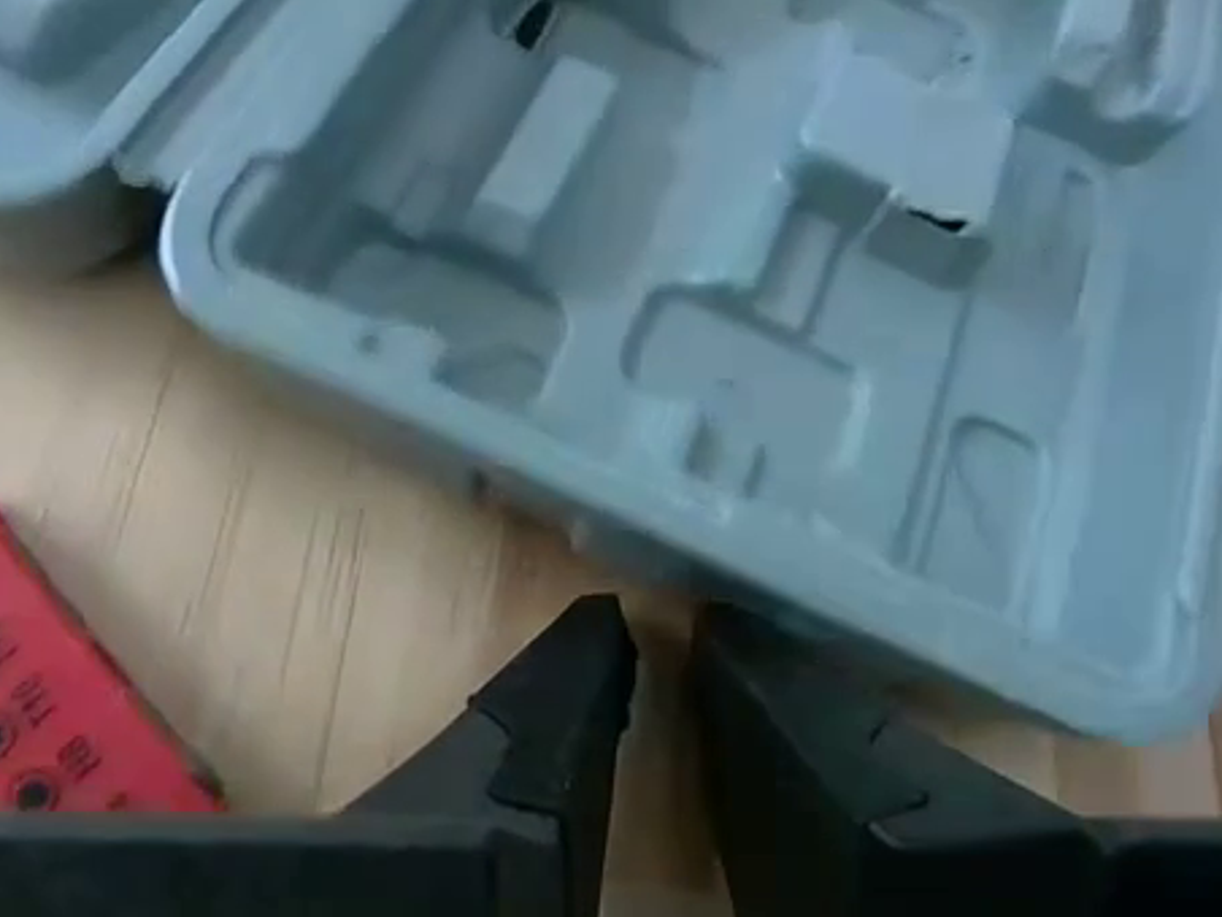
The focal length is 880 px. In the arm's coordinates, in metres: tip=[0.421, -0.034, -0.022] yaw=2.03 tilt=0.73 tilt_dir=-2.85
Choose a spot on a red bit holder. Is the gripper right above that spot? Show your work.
Red bit holder: pixel (39, 734)
Going straight down, the gripper lands at: (648, 638)
Error right in the image ≈ -0.063 m
Error up in the image ≈ -0.014 m
Image right, in the arm's axes = (cos(yaw), sin(yaw)) = (cos(2.03), sin(2.03)) = (-0.443, 0.896)
Image up, in the arm's axes = (-sin(yaw), cos(yaw)) = (-0.896, -0.443)
Move = error right * image right + error up * image up = -0.063 * (-0.443, 0.896) + (-0.014) * (-0.896, -0.443) = (0.040, -0.050) m
New position = tip + move = (0.421, -0.034) + (0.040, -0.050) = (0.461, -0.084) m
Distance to move = sqrt(0.040^2 + (-0.050)^2) = 0.064 m
Lined up (within 0.02 m)? 0.064 >= 0.02, so no
